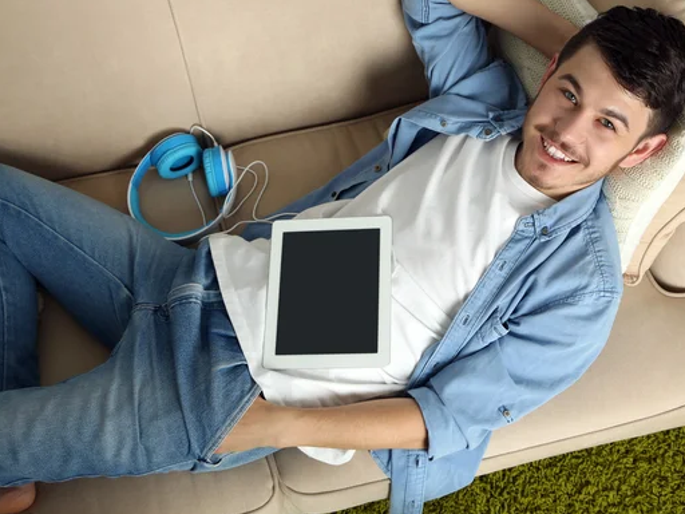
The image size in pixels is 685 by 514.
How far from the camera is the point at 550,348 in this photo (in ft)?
3.92

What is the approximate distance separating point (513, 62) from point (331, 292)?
2.13ft

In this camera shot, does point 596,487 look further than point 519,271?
Yes

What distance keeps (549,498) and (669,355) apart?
0.47 meters

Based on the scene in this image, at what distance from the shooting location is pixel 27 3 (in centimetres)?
131

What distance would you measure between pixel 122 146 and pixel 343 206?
51 centimetres

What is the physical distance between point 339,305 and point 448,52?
0.59 meters

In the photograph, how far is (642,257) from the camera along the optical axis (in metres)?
1.36

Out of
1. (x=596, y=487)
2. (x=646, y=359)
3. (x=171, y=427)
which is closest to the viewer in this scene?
(x=171, y=427)

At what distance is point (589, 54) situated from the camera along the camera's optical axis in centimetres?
117

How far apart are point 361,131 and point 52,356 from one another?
2.65ft

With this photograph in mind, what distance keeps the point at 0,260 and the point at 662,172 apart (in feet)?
3.86

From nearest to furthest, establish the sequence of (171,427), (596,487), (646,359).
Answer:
(171,427), (646,359), (596,487)

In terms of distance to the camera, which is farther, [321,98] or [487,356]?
[321,98]

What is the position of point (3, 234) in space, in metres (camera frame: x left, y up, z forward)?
(0.63, 0.04, 1.31)

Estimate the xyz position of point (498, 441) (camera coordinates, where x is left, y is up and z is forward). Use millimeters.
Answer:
(-293, -346, 1343)

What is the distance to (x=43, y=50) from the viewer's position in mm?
1355

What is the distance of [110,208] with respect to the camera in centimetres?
137

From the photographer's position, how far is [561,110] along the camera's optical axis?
1188mm

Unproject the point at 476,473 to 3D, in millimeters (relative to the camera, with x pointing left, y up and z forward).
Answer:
(-257, -413, 1365)

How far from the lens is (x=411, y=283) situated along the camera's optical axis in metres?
1.24

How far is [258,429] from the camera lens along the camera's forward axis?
1167 millimetres
